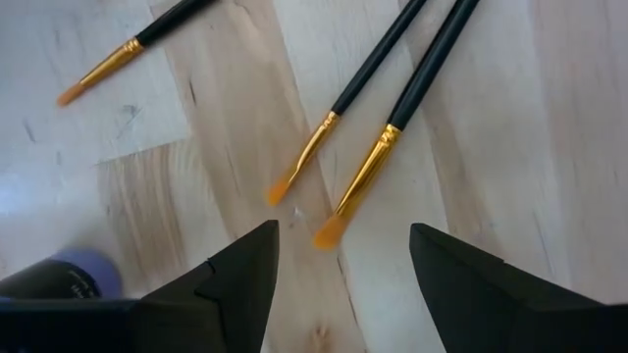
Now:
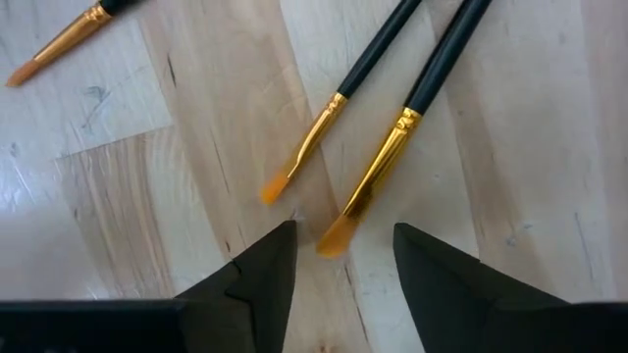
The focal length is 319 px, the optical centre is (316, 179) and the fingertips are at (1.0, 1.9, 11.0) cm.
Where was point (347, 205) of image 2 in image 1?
[339, 206]
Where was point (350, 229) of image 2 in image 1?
[342, 226]
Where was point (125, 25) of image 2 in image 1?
[155, 54]
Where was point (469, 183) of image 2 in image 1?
[443, 188]
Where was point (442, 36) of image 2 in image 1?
[418, 65]
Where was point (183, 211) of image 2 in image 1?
[199, 210]
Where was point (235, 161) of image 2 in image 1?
[244, 168]
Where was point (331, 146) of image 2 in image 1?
[326, 155]
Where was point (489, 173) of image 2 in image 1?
[459, 179]
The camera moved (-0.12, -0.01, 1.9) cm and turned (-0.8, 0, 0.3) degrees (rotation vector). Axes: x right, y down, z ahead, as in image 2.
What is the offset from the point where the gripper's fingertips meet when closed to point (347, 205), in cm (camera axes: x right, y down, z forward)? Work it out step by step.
Same point in image 1: (339, 206)
Lens distortion: small
Corrected for the turn = (339, 206) rotated by (0.8, 0, -0.3) degrees = (339, 201)
Disparity in x = 339 − 347 = -8 px, too small to triangulate
Estimated depth ≈ 10.6 cm
Right of the camera = (x − centre x) × depth / focal length = (347 − 316) × 10.6 / 319 = 1.0 cm
Down from the camera = (y − centre y) × depth / focal length = (205 − 179) × 10.6 / 319 = 0.9 cm
Offset = (right, down, depth) − fingertips = (1.0, 0.9, 10.6) − (1.0, 1.9, 11.0) = (0.0, -1.0, -0.4) cm
Between the fingers? maybe
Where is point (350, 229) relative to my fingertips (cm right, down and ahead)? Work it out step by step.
Same point in image 1: (342, 226)
Lens distortion: small
Corrected for the turn = (342, 226) rotated by (0.8, 0, -0.3) degrees = (342, 221)
Disparity in x = 342 − 350 = -8 px, too small to triangulate
Estimated depth ≈ 10.8 cm
Right of the camera = (x − centre x) × depth / focal length = (350 − 316) × 10.8 / 319 = 1.2 cm
Down from the camera = (y − centre y) × depth / focal length = (229 − 179) × 10.8 / 319 = 1.7 cm
Offset = (right, down, depth) − fingertips = (1.2, 1.7, 10.8) − (1.0, 1.9, 11.0) = (0.2, -0.2, -0.2) cm
Between the fingers? yes
